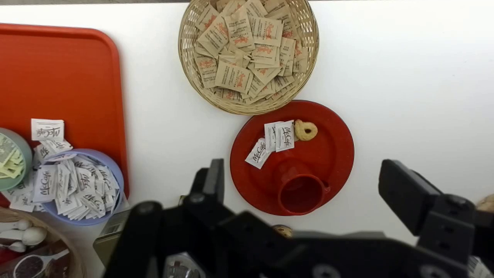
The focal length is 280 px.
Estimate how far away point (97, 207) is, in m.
0.495
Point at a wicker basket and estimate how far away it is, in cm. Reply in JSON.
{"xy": [185, 50], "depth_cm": 48.0}
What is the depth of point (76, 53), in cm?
51.3
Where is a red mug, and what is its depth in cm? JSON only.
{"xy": [301, 195], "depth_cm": 61.7}
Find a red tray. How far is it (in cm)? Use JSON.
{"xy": [77, 77], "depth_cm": 52.8}
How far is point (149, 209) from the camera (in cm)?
10.6
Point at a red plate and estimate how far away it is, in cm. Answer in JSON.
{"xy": [335, 154], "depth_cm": 62.0}
